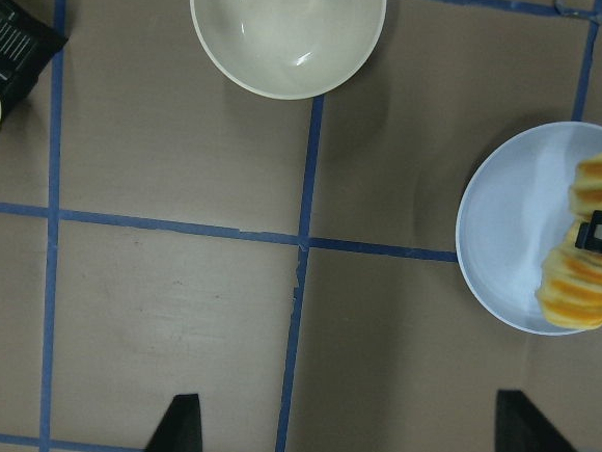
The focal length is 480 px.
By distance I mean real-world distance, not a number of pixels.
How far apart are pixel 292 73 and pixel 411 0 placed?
12.9 cm

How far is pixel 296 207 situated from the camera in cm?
46.4

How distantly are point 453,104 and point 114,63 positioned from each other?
1.034 ft

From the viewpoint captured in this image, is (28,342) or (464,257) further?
(28,342)

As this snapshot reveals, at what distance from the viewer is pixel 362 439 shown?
0.498m

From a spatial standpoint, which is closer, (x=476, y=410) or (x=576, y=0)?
(x=576, y=0)

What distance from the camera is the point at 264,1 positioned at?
1.405ft

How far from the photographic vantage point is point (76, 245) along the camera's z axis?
46.7cm

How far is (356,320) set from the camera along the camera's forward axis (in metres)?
0.480

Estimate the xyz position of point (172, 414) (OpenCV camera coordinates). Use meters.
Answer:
(-0.035, 0.051, 0.131)

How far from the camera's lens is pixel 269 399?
49.1 centimetres

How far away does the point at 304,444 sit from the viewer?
0.498 metres

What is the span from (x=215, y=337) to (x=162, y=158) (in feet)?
0.597

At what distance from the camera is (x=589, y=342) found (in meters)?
0.485

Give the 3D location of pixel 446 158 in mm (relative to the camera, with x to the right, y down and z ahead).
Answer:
(139, -64, 458)

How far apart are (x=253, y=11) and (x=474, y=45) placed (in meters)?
0.204

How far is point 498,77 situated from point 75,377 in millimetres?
506

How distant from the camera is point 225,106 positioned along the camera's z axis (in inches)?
17.72

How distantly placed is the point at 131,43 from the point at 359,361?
37.4cm

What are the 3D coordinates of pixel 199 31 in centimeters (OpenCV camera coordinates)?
(-7.8, -14.9, 37.2)
